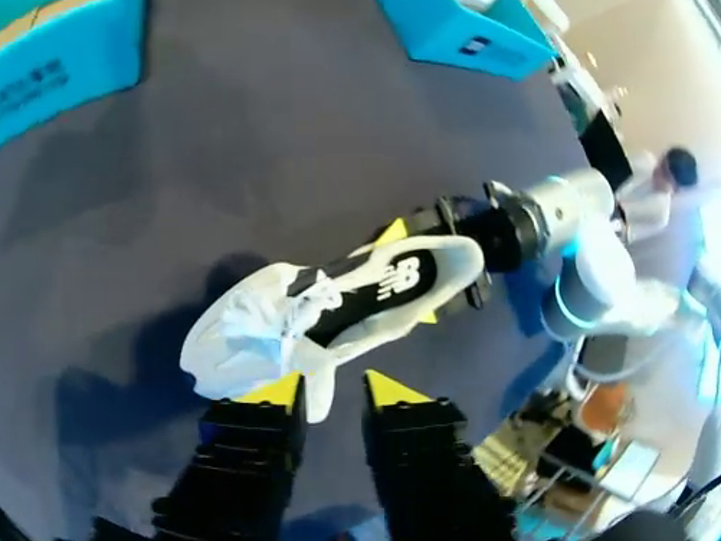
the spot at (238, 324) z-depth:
0.230 m
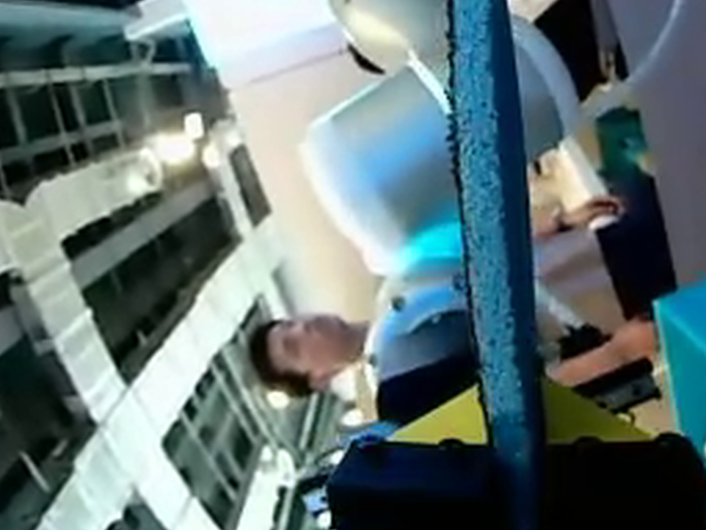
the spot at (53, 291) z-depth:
4.080 m
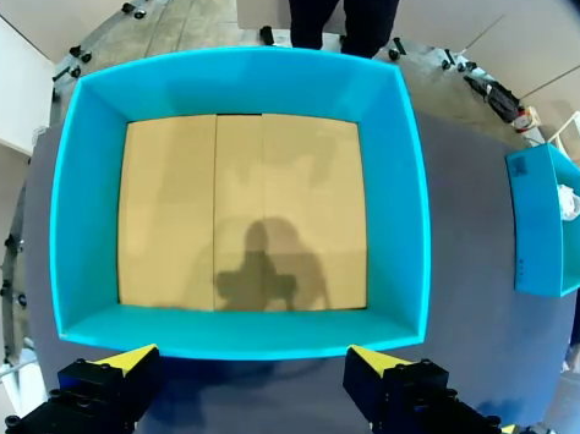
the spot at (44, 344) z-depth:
0.261 m
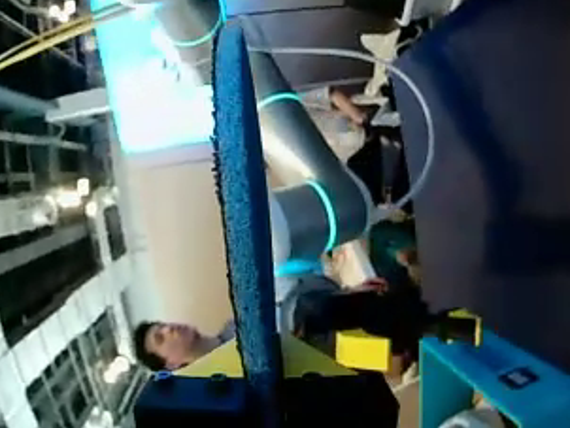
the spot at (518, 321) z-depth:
0.622 m
